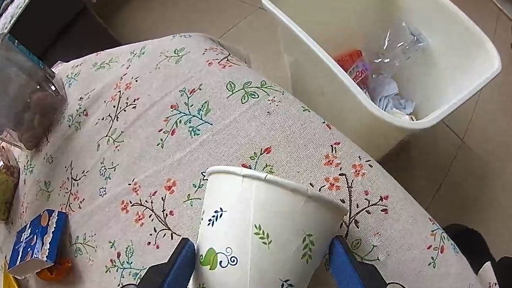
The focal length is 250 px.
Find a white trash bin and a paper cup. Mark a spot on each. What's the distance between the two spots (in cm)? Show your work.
White trash bin: pixel (329, 10), depth ≈ 26.0 cm
Paper cup: pixel (265, 232), depth ≈ 10.0 cm
Gap in the image plane ≈ 26.4 cm
Depth gap = 26.0 − 10.0 = 16.0 cm
Total distance = √(gap in the image plane² + depth gap²) = √(26.4² + 16.0²) = 30.9 cm
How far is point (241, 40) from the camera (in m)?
0.514
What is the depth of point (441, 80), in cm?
26.5
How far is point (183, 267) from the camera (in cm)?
10.0
